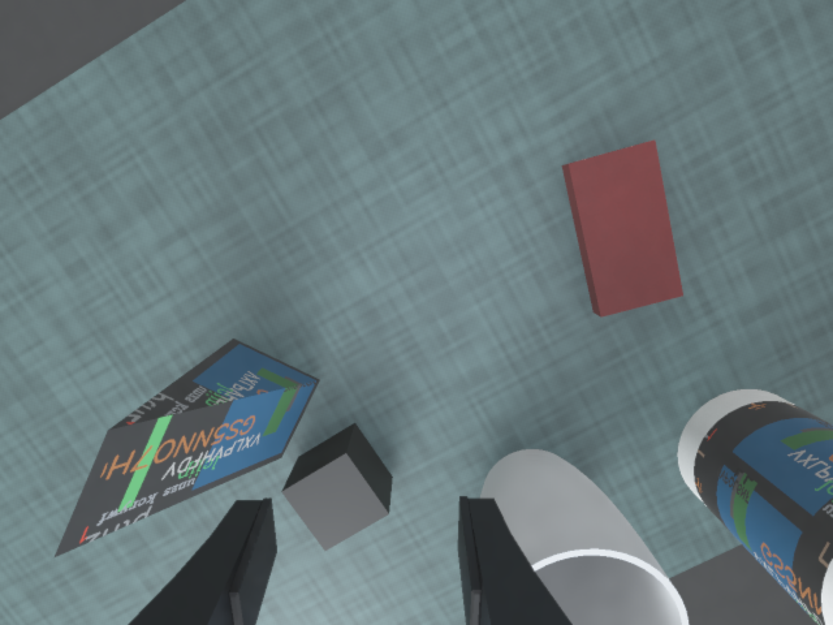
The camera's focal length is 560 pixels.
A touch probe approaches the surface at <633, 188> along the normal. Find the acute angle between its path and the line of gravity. 0°
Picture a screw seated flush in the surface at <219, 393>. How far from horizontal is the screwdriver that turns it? 0°
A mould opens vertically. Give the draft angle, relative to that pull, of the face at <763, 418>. 0°
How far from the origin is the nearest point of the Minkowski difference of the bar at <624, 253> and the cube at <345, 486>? 4.5 inches
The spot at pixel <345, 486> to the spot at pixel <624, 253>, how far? 5.7 inches
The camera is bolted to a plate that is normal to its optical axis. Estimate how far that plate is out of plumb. 79°
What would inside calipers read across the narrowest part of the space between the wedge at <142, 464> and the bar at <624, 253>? 4.8 inches
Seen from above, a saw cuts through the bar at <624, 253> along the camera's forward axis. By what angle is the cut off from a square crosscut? 75°
